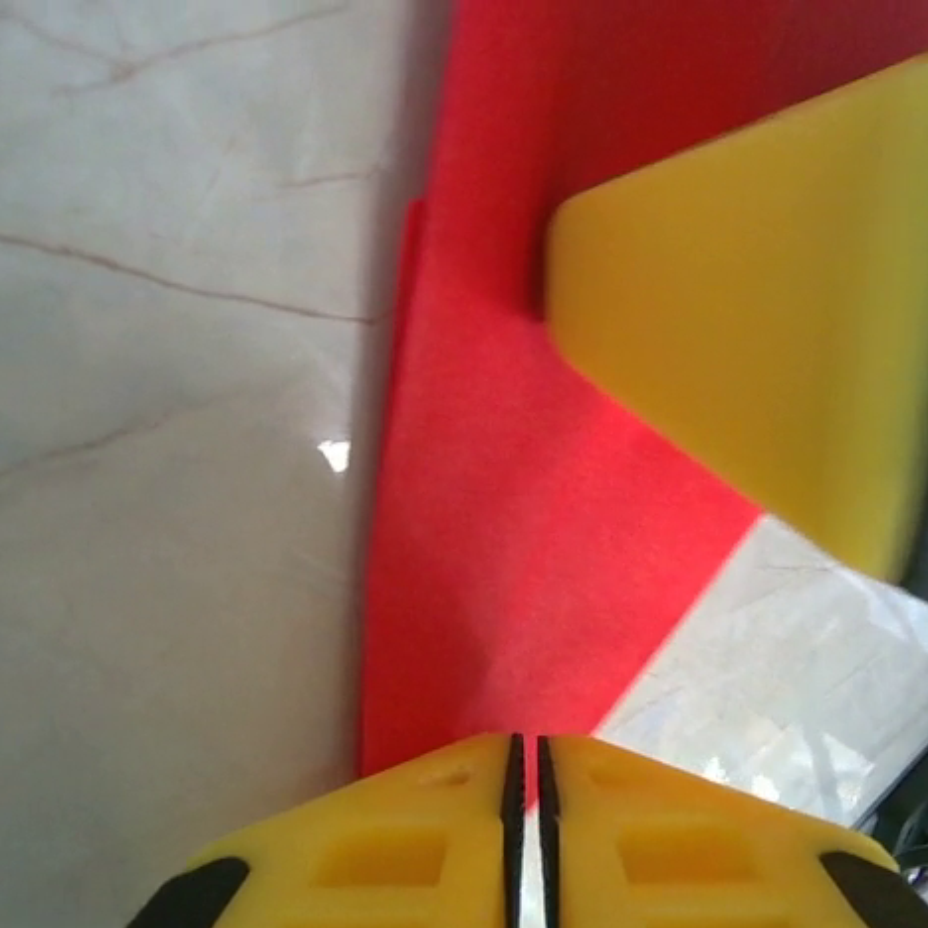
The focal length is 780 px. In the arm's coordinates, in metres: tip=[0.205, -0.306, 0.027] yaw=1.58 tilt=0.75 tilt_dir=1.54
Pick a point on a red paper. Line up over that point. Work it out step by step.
Red paper: pixel (516, 516)
Where the gripper would land: (467, 720)
Offset right in the picture ~ 0.007 m
Offset up in the picture ~ 0.028 m
Picture right, in the arm's axes = (cos(yaw), sin(yaw)) = (cos(1.58), sin(1.58)) = (-0.009, 1.000)
Picture up, in the arm's axes = (-sin(yaw), cos(yaw)) = (-1.000, -0.009)
Move = offset right * picture right + offset up * picture up = 0.007 * (-0.009, 1.000) + 0.028 * (-1.000, -0.009) = (-0.028, 0.007) m
Goal = tip + move = (0.205, -0.306) + (-0.028, 0.007) = (0.177, -0.299) m
Distance to move = sqrt((-0.028)**2 + 0.007**2) = 0.029 m
Lined up before the move (within 0.02 m)? 0.029 >= 0.02, so no
